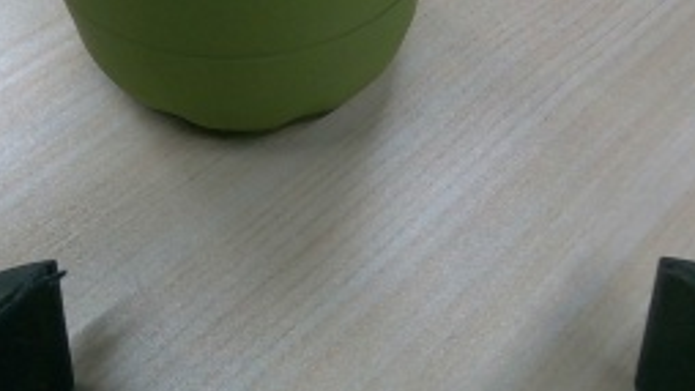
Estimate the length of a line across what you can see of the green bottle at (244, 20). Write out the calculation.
Actual size ≈ 6.0 cm
Edge pixels: (75, 20), (409, 20)
Size in the image = 409 − 75 = 334 px
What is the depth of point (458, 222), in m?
0.112
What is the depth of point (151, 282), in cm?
10.5
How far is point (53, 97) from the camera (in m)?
0.125
